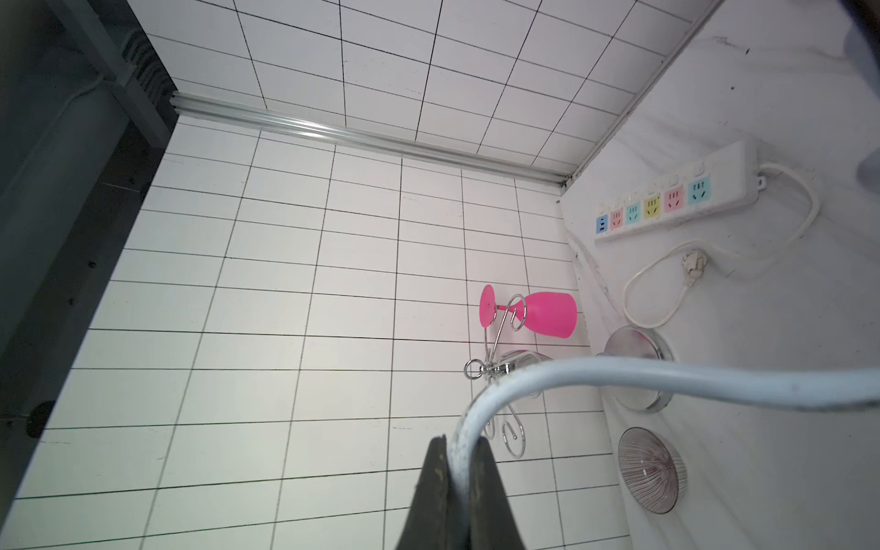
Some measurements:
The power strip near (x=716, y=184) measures 8 cm across.
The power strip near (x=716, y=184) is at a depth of 44 cm.
